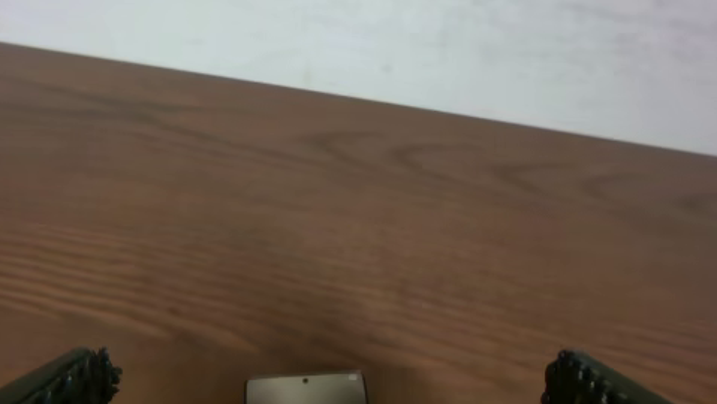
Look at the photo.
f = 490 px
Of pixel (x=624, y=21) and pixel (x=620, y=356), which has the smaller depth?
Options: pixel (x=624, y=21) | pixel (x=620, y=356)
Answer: pixel (x=620, y=356)
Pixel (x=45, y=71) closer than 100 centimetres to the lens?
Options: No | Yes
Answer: Yes
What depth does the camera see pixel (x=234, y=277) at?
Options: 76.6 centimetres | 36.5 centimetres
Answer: 36.5 centimetres
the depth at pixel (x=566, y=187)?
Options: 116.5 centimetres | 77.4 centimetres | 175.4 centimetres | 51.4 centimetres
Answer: 51.4 centimetres
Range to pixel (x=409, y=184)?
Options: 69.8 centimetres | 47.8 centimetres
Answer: 47.8 centimetres
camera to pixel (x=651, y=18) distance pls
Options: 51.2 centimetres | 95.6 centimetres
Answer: 51.2 centimetres
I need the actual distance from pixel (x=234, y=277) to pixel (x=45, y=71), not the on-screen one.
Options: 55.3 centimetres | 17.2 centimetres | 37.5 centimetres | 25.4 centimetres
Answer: 37.5 centimetres
